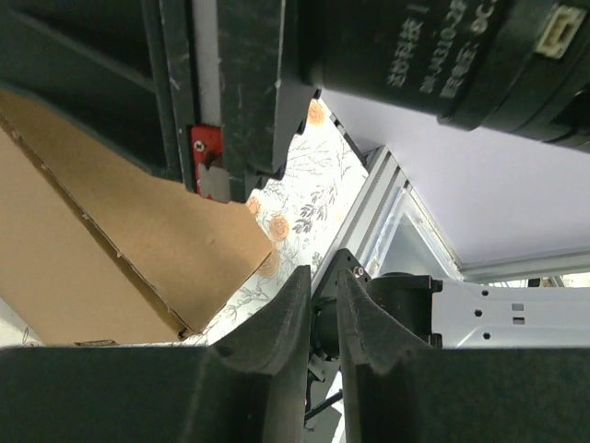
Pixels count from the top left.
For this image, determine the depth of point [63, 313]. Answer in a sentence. Along the camera's viewing axis, point [63, 313] is 214 millimeters out.
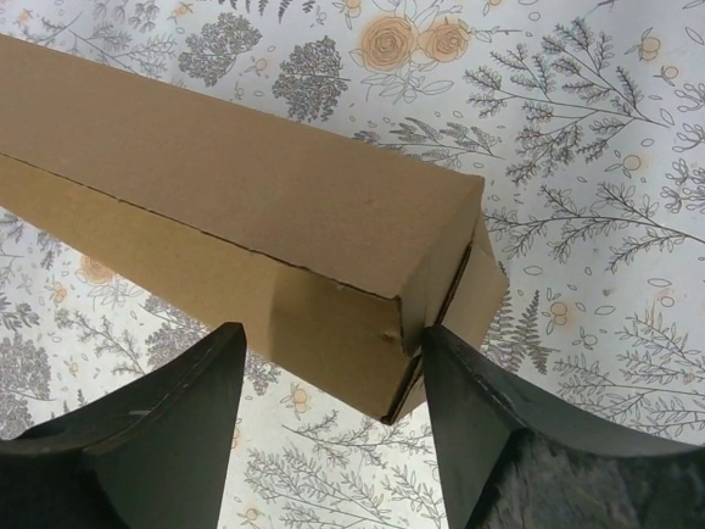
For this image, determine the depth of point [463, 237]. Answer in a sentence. Along the camera's viewing axis, point [463, 237] is 162 millimeters out.
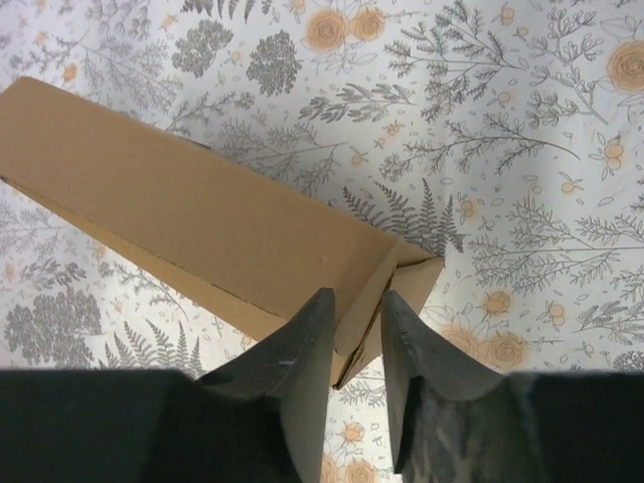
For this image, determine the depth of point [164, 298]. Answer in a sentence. Along the camera's viewing axis, point [164, 298] is 472 millimeters out.
